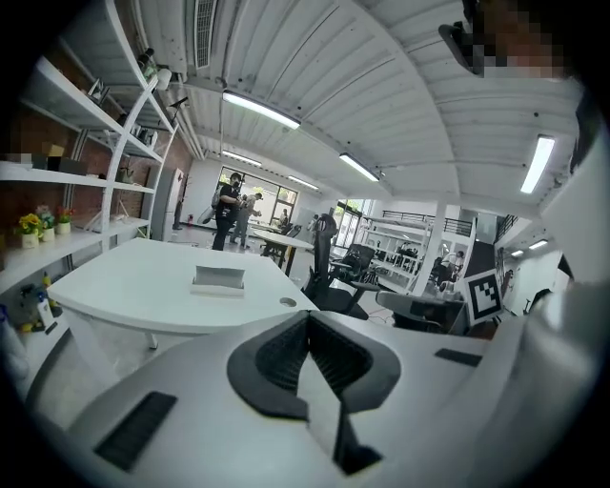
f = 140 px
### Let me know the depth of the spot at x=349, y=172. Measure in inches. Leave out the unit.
150.6

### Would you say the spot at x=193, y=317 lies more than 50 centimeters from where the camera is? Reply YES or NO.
NO.

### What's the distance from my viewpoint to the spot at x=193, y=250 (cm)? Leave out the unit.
64.5

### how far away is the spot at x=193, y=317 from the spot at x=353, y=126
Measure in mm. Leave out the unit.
3012

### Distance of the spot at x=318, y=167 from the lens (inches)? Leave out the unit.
159.3

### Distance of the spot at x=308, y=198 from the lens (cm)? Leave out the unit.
517.4

